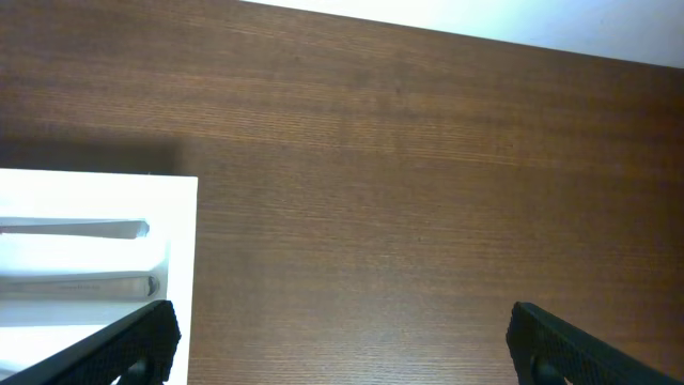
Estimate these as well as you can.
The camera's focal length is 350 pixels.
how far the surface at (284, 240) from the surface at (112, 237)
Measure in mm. Approximately 152 mm
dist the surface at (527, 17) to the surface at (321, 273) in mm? Approximately 342 mm
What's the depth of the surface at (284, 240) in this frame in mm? Approximately 333 mm
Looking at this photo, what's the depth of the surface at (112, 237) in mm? Approximately 306 mm
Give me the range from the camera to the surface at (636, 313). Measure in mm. Approximately 383 mm
